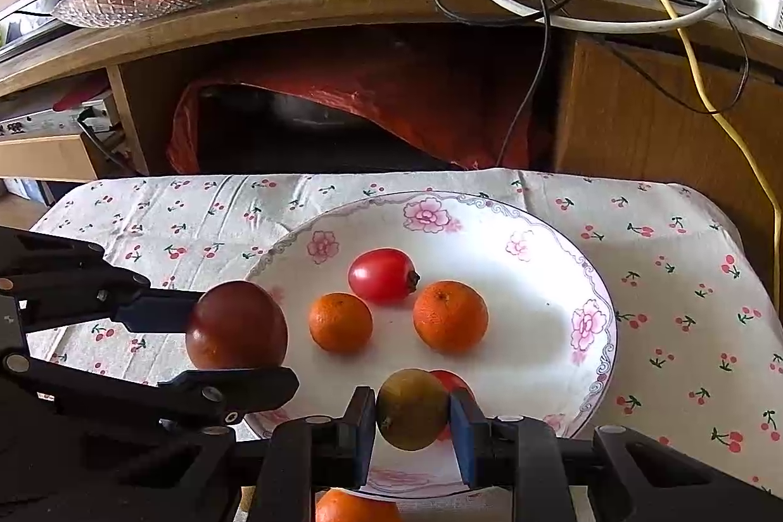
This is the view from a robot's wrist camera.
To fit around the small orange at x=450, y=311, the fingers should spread 0.034 m.
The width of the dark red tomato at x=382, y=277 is 0.037 m.
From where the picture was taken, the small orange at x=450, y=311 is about 0.209 m away.
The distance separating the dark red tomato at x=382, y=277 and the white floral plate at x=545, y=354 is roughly 0.087 m.
